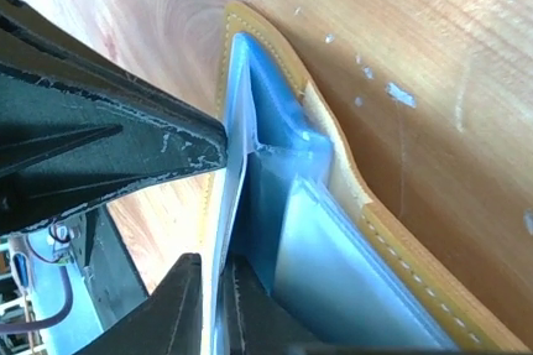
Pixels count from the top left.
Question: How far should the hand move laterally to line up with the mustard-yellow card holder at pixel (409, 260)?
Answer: It comes to 45 millimeters right.

